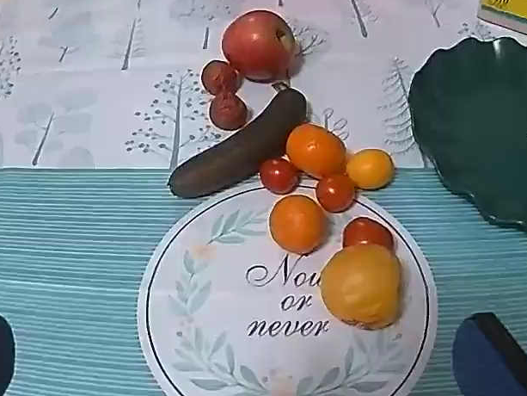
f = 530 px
Input: If the green leaf-shaped dish at <519, 130> stays put, which way does the red apple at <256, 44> go to reach it, right or left?
Output: Right.
Input: Going by the photo, to move the green leaf-shaped dish at <519, 130> to where the dark green cucumber is, would you go right or left?
Output: Left.
Input: Does the red apple have a width smaller than 150 millimetres? (yes/no)
Output: Yes.
